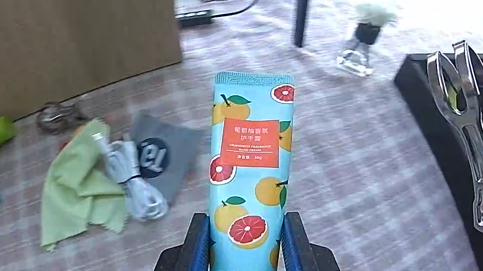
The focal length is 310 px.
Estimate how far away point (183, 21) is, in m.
0.36
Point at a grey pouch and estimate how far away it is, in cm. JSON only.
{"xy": [162, 153], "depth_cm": 27.2}
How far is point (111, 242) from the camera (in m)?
0.23
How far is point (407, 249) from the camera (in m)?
0.25
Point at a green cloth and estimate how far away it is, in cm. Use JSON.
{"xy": [77, 187], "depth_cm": 24.4}
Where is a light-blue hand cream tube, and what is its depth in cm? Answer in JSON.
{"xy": [246, 183], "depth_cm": 11.5}
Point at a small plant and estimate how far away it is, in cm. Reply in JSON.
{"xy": [371, 22], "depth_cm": 29.9}
